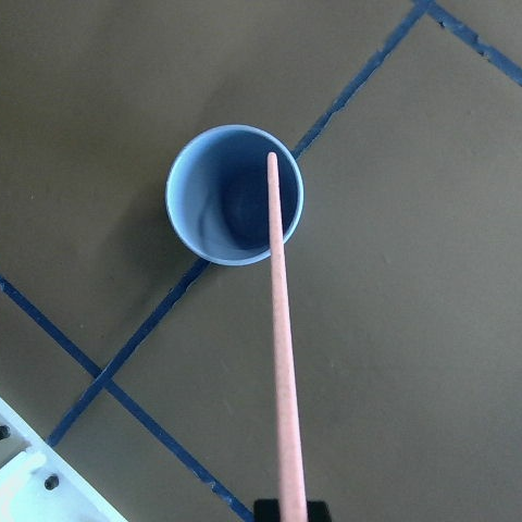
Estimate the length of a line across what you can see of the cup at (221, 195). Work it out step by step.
True span ≈ 8.3 cm
Edges: (165, 195), (302, 195)
Apparent span = 302 - 165 = 137 px
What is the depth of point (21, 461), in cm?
41.2
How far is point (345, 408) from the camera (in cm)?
39.9
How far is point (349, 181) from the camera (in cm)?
39.3
